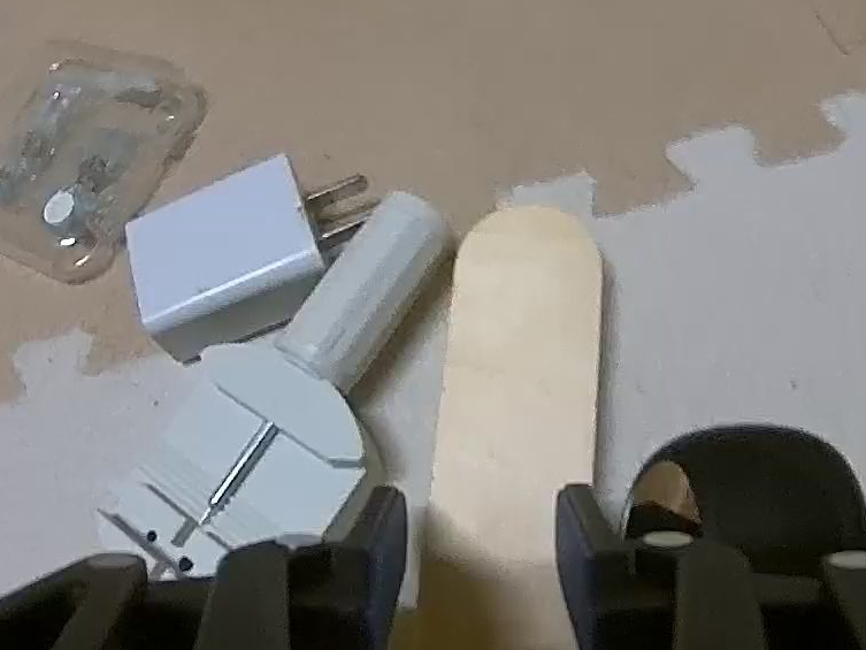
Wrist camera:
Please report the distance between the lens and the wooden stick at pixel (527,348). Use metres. around 0.190 metres
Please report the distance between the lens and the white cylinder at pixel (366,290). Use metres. around 0.189 metres
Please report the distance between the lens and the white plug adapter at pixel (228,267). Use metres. around 0.195 metres
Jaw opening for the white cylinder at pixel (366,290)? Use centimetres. around 2.0 centimetres
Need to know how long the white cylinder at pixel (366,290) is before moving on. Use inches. around 1.8 inches
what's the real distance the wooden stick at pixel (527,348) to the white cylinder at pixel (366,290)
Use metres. around 0.038 metres
